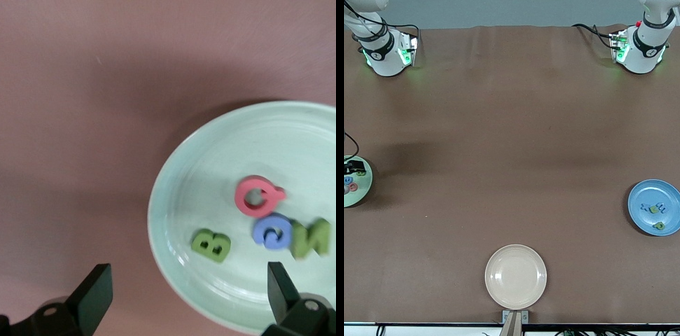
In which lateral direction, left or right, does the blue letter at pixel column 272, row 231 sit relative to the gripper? right
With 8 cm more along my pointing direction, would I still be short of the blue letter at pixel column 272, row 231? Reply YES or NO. NO
